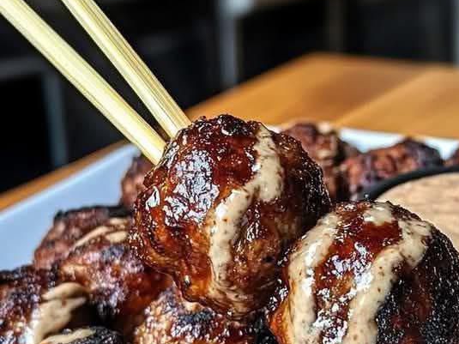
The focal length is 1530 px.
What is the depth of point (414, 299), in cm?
30.0
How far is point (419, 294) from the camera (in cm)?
30.0
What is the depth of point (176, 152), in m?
0.32
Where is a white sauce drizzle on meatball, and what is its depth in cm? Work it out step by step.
Position in the image: (238, 208)
Edges: (213, 287), (271, 133)
Apparent size = sqrt((271 - 213)**2 + (287 - 133)**2) = 165 px
Real size ~ 3.3 cm
Distance = focal length * real size / apparent size = 1530 * 3.3 / 165 = 30.6 cm
